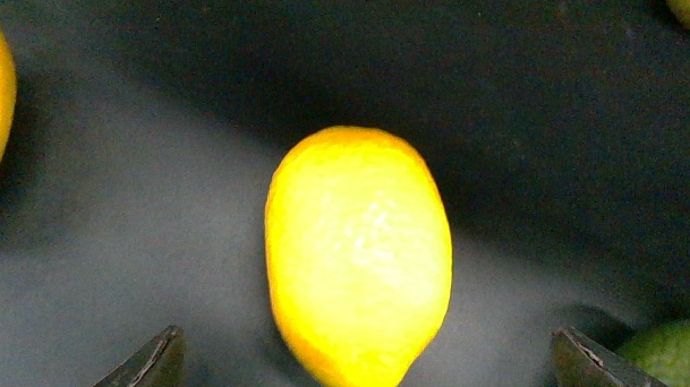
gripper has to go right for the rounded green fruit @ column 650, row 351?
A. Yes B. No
A.
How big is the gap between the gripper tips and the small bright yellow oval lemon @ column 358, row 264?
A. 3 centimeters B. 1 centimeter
A.
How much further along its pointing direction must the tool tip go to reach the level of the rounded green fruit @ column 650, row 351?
4 centimeters
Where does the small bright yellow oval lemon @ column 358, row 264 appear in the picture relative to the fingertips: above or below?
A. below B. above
B.
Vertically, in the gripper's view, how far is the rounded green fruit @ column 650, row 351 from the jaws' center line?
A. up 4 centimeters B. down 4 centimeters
B.
